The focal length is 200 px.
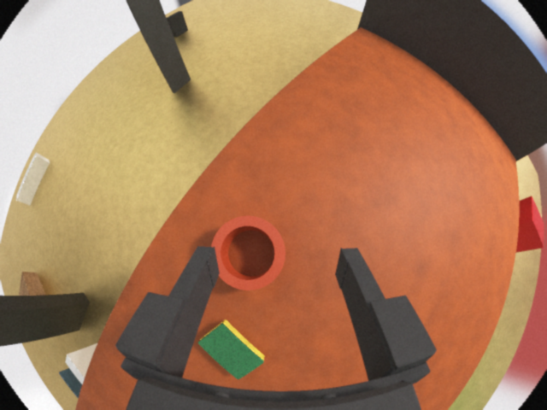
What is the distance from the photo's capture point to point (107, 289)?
3.668 feet

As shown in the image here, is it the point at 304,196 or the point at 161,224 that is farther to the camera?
the point at 161,224

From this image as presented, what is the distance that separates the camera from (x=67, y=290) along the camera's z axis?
3.521ft

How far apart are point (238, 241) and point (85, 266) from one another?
6.280ft

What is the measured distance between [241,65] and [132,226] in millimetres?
1819

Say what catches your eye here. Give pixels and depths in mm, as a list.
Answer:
- sponge (232,350): 248 mm

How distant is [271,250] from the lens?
31.4 cm

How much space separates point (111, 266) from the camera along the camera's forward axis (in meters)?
1.170

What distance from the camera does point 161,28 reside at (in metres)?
0.941

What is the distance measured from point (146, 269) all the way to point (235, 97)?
1632 mm

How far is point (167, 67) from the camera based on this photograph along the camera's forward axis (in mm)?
1292

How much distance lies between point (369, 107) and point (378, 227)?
0.934 ft

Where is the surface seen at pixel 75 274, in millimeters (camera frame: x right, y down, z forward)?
(-1883, 663, 1126)

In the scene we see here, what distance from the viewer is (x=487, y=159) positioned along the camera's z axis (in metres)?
0.372

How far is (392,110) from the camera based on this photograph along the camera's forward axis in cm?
39.4

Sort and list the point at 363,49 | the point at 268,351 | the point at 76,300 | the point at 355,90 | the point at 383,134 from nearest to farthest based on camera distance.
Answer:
the point at 268,351 → the point at 383,134 → the point at 355,90 → the point at 363,49 → the point at 76,300

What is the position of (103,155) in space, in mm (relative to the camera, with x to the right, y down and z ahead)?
(-1692, -490, 1427)

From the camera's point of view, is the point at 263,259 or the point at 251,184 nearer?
the point at 263,259
